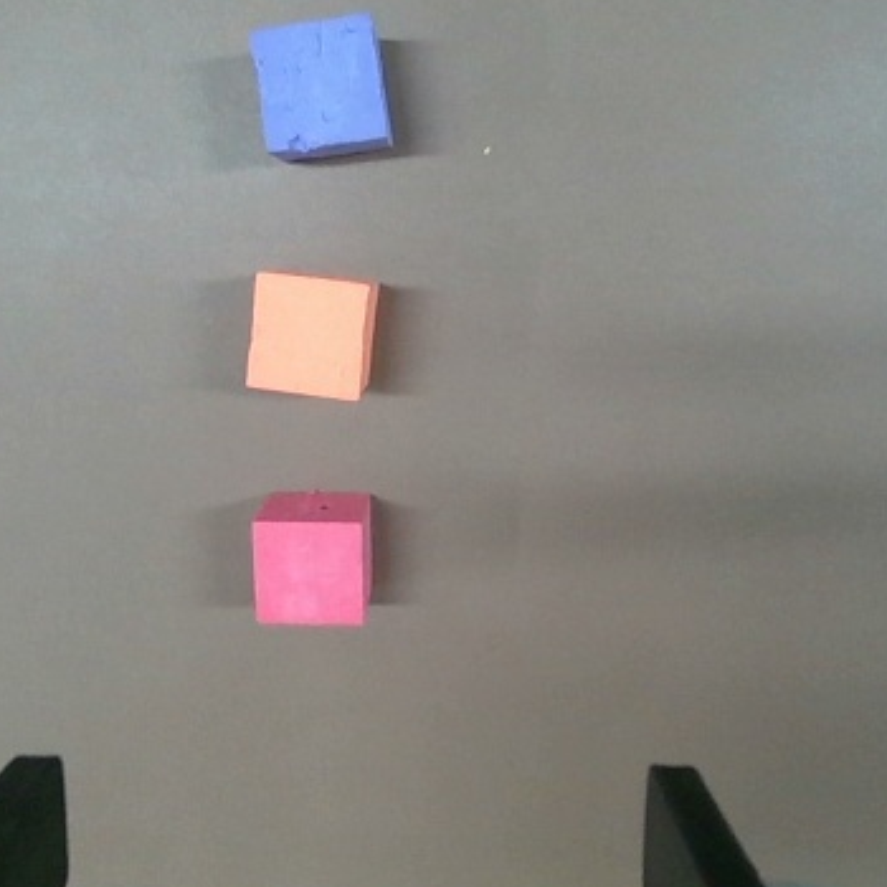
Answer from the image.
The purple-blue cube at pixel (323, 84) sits 0.482 m from the camera.
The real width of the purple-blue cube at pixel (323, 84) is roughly 0.064 m.
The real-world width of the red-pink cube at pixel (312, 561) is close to 0.065 m.
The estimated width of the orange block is 0.064 m.
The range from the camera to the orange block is 0.503 m.
